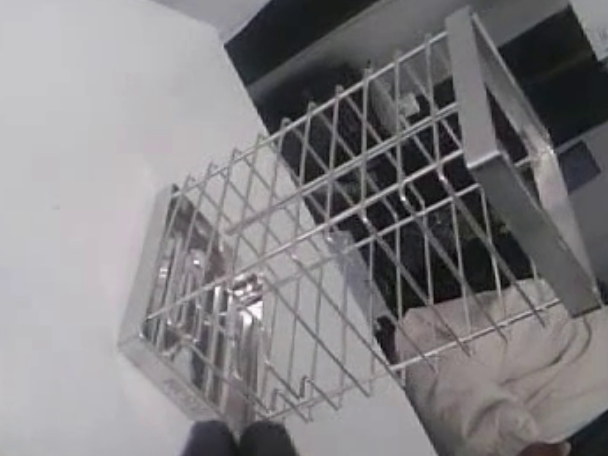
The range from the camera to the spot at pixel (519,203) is 36.1 cm.
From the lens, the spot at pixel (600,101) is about 243.5 cm away.
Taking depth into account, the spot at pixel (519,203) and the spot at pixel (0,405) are 22.5 cm apart.
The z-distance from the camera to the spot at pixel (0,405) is 34.1 cm.
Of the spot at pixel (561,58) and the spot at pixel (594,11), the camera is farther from the spot at pixel (561,58).
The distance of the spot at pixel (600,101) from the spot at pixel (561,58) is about 25.9 cm.
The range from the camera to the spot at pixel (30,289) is 39.6 cm.
